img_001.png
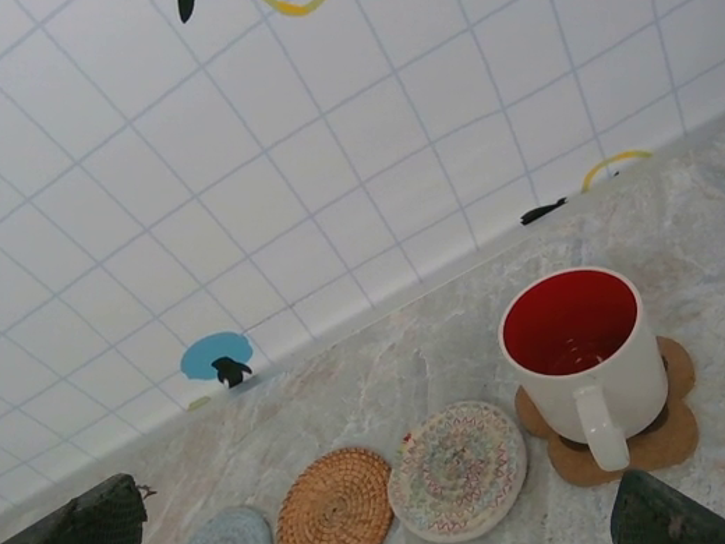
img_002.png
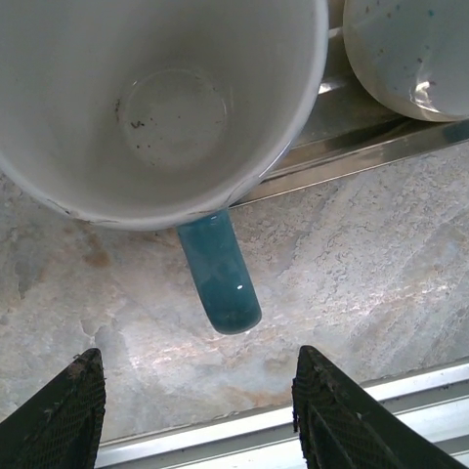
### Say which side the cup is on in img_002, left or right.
left

